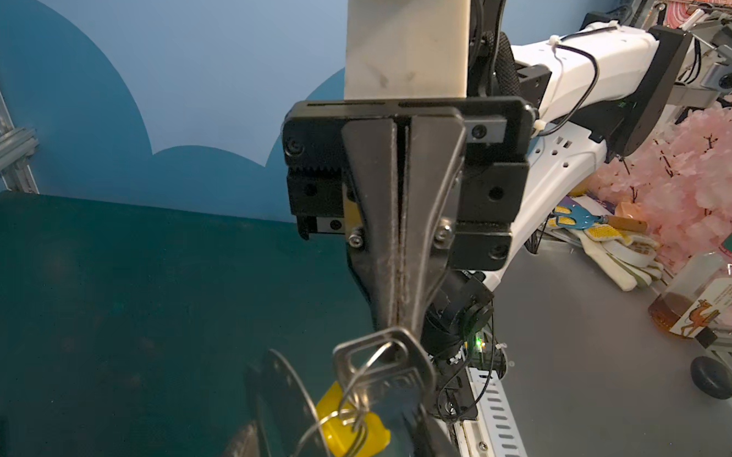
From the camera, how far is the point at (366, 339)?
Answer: 98 millimeters
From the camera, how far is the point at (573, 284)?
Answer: 727 millimeters
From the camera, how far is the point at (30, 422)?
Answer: 358 millimeters
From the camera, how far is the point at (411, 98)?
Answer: 138 millimeters
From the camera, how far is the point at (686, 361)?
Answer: 630 millimeters
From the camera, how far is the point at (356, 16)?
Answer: 127 millimeters
